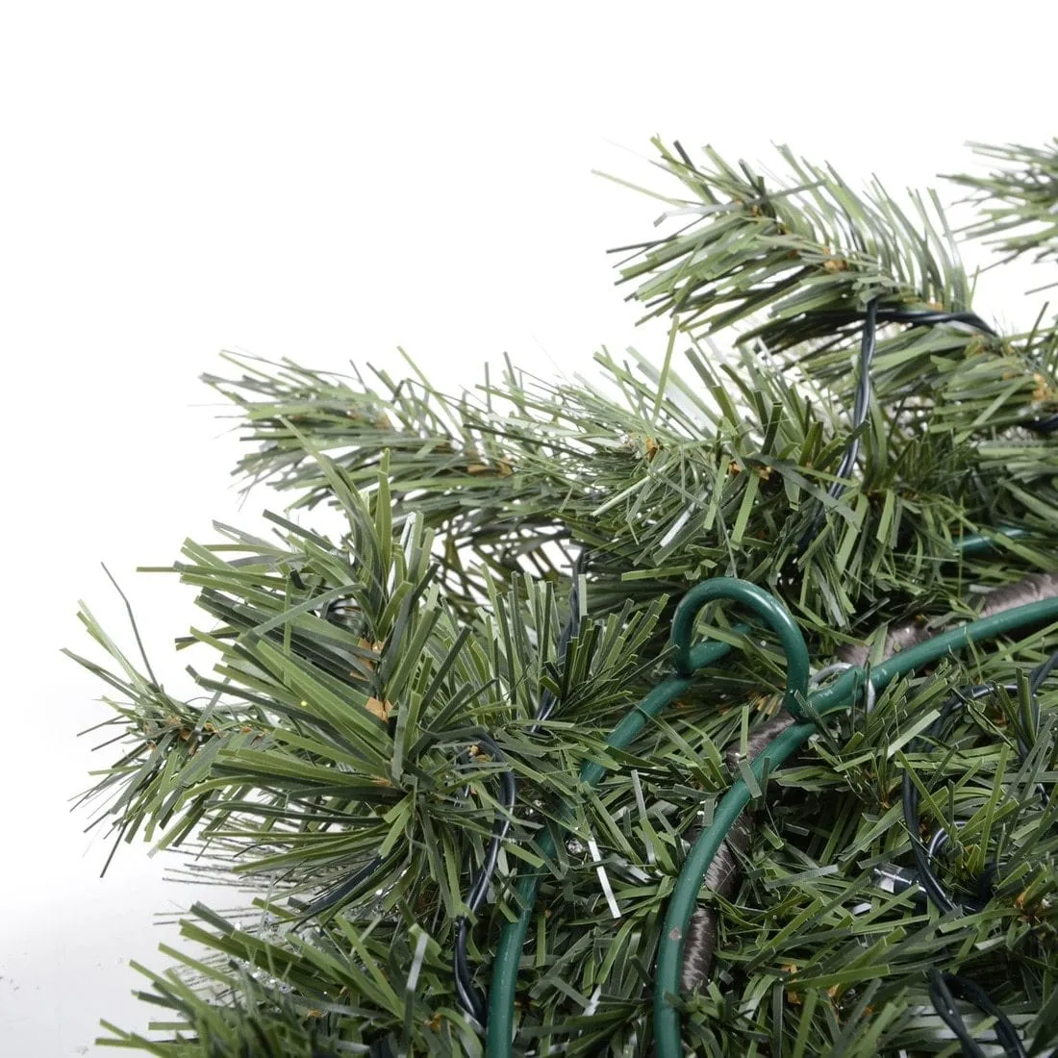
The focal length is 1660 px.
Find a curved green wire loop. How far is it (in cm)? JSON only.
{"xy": [762, 611], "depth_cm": 45.6}
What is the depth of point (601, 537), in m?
0.532
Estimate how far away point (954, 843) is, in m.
0.428
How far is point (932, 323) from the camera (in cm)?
59.1
